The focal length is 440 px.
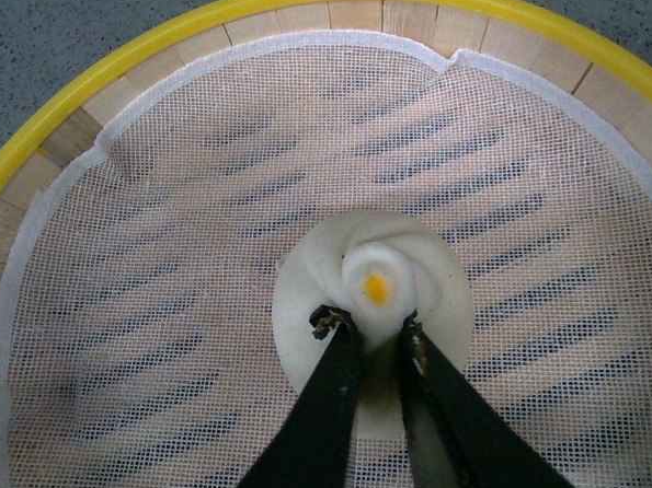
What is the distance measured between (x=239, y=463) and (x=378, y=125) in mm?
118

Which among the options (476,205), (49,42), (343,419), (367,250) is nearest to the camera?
(343,419)

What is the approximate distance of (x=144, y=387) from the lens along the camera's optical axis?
0.444 ft

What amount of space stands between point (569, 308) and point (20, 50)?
0.940 ft

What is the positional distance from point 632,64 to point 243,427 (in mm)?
147

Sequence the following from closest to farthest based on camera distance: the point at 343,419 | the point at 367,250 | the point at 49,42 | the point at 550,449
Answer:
1. the point at 343,419
2. the point at 367,250
3. the point at 550,449
4. the point at 49,42

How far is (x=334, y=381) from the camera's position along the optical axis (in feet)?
0.249

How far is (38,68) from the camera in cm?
22.8

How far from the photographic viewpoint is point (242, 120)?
15.9 centimetres

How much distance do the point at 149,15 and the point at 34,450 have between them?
207mm

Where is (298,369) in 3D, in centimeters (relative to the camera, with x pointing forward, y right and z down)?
(11.0, -0.7, 3.1)

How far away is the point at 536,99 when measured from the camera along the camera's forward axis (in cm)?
13.8

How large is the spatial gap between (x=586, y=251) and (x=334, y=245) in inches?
3.27

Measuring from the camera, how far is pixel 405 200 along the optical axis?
148mm

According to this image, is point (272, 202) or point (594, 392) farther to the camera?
point (272, 202)

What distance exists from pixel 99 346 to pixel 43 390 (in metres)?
0.020

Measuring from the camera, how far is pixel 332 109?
158mm

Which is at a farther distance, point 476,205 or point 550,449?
point 476,205

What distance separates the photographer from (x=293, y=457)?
6.1 cm

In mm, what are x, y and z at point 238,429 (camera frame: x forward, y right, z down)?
(128, -26, 55)

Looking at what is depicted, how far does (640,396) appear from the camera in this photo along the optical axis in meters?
0.117

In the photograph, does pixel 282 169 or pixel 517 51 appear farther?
pixel 282 169

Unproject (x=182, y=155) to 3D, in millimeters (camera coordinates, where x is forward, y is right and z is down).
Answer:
(157, -51, -32)
